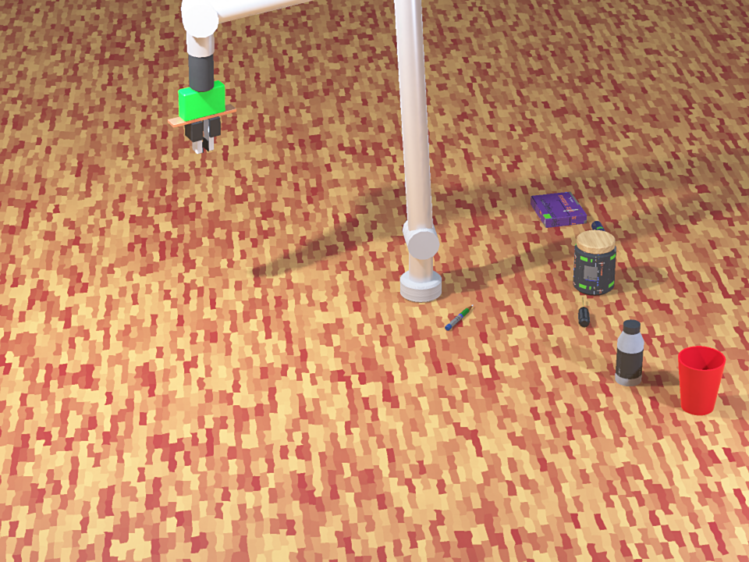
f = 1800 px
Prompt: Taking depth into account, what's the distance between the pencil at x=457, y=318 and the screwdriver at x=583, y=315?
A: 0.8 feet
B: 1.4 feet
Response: A

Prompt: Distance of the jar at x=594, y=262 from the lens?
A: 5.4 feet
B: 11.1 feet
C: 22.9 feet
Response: B

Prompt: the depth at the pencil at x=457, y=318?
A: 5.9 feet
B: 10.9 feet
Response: B

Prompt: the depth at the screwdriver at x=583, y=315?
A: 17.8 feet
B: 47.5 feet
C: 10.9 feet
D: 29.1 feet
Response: C

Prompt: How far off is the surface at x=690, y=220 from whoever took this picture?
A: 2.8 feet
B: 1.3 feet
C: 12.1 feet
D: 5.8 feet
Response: C

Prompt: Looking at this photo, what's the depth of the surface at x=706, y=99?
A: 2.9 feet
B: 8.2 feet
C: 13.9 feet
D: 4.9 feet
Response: C

